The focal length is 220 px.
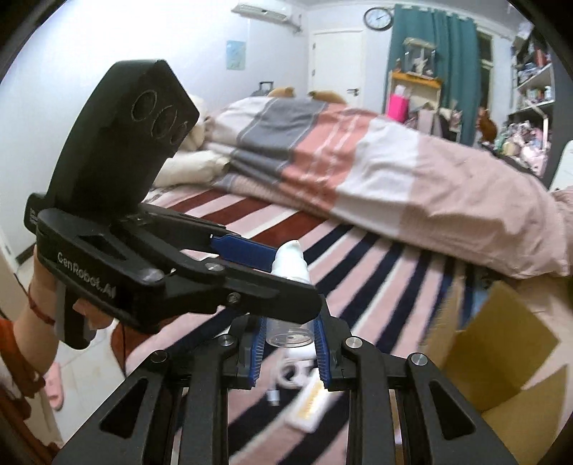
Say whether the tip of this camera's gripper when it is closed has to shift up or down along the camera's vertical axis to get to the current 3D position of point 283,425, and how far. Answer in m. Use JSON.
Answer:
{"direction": "down", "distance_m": 0.174}

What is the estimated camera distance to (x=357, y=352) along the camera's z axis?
7.2cm

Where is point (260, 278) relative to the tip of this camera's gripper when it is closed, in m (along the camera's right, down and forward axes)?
(-0.010, -0.024, -0.051)

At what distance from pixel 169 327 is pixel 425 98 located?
3.021 meters

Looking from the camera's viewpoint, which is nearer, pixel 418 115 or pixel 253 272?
pixel 253 272

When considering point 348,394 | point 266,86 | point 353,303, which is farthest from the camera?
point 266,86

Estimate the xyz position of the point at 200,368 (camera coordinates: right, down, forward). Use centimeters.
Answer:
(-2.9, 4.3, 6.2)

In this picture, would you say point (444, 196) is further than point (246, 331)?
Yes

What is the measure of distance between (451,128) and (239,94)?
247.5cm

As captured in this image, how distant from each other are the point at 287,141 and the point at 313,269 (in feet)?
1.231

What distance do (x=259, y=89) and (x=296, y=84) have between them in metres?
0.855

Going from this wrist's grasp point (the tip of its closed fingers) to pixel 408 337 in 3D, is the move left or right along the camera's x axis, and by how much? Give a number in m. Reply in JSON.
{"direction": "right", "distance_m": 0.192}

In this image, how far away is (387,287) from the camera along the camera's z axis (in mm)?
371

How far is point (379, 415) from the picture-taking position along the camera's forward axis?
0.043m

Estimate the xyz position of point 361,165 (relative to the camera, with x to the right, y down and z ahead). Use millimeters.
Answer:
(183, -189, 484)

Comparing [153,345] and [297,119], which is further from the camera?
[297,119]

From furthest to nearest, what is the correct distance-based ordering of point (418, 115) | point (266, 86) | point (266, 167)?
point (266, 86)
point (418, 115)
point (266, 167)

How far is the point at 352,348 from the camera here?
75 millimetres

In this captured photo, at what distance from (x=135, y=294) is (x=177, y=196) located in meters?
0.660

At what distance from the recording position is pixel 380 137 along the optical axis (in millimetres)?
499

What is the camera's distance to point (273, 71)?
2.276 metres

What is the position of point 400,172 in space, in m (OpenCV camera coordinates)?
(0.259, -0.159, 0.430)

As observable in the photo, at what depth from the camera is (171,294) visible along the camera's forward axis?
0.183 ft

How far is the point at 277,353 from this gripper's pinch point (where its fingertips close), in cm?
18.2

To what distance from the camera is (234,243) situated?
0.452 ft

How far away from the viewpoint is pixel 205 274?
2.57 inches

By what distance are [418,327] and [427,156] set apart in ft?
1.314
